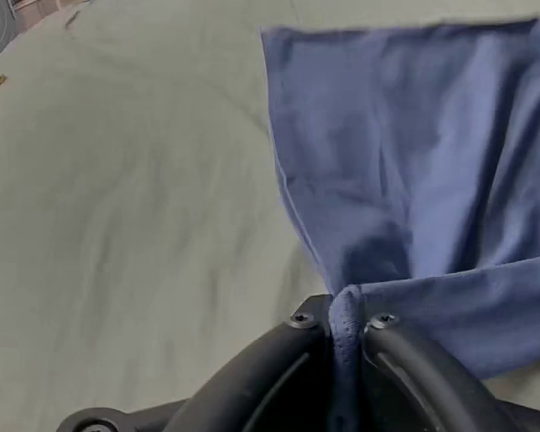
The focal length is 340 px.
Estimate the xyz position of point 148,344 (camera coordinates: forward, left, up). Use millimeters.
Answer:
(201, 78, -81)

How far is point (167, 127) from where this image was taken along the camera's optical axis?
32.9 cm

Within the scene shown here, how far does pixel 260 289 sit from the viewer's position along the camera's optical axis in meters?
0.210

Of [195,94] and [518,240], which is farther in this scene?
[195,94]

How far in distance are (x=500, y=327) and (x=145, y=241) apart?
0.232m

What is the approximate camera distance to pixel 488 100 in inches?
9.88

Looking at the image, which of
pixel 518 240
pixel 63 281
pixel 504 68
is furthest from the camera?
pixel 504 68

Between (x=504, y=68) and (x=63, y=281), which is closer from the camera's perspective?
(x=63, y=281)

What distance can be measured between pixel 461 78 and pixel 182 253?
0.310 meters

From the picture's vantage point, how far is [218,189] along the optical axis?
266 millimetres

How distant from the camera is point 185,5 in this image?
22.78 inches

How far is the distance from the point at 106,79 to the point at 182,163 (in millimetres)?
252

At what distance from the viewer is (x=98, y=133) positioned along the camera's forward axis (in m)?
0.348

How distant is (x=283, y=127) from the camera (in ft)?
0.942

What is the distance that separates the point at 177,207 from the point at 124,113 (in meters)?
0.173

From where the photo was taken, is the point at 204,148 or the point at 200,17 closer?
the point at 204,148

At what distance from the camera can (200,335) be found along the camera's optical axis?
19.9 cm

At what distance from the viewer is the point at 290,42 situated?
0.370 meters

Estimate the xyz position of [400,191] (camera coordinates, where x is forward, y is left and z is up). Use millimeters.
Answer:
(229, -92, 16)

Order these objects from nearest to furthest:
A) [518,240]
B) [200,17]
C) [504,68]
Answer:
[518,240] → [504,68] → [200,17]

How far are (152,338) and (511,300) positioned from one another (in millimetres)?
200

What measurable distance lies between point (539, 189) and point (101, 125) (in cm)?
43.3

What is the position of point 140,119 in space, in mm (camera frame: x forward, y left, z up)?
(347, 144, 97)
